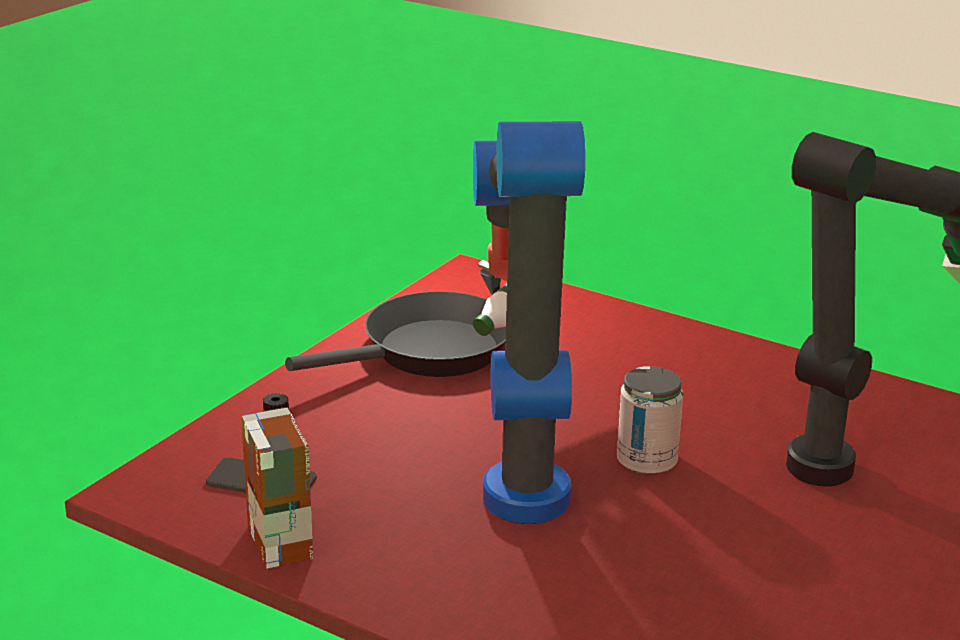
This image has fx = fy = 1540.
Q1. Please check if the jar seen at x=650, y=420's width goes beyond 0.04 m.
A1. Yes

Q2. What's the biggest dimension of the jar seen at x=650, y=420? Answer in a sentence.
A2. It's 0.15 m long.

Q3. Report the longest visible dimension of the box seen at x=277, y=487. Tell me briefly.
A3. 0.20 m, roughly.

